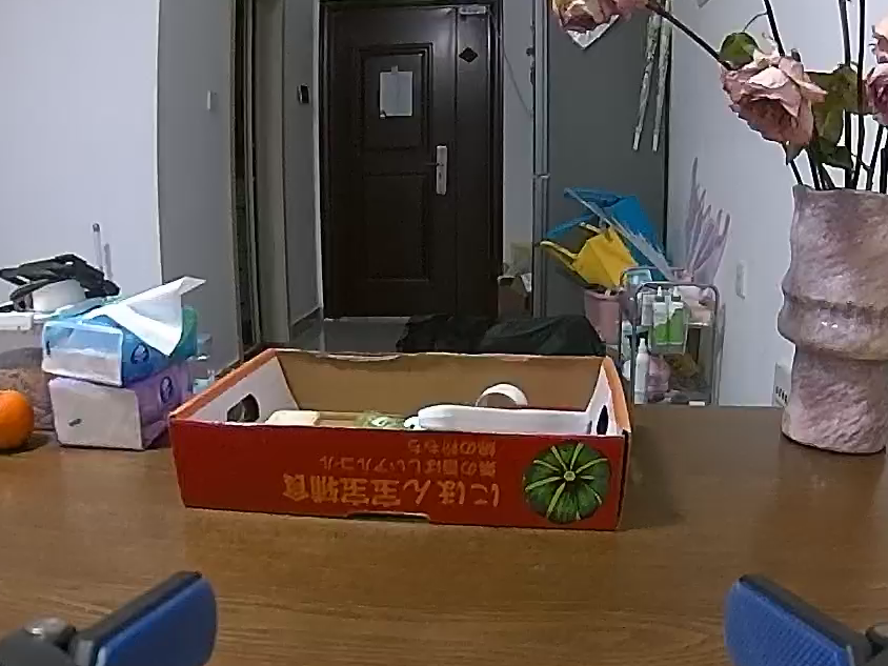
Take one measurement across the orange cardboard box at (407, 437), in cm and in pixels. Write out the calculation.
Real size ≈ 32.3 cm
Endpoints: (169, 428), (631, 446)
Size in pixels = sqrt((631 - 169)^2 + (446 - 428)^2) = 462 px
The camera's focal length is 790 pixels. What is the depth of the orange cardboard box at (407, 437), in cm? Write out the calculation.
Depth = focal length * real size / size in pixels = 790 * 32.3 / 462 = 55.2 cm
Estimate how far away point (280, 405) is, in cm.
72.6
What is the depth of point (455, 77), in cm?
459.8
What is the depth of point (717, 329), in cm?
218.8
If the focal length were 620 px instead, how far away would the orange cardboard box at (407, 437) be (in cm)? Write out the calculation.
Depth = focal length * real size / size in pixels = 620 * 32.3 / 462 = 43.3 cm
